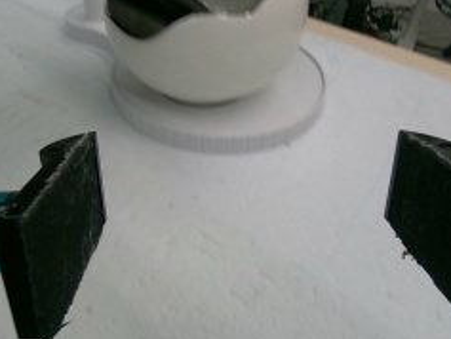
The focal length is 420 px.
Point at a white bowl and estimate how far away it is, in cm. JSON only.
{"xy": [214, 58], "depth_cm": 23.7}
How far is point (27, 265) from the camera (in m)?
0.074
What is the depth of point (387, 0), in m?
2.027
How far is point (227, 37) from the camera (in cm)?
22.9
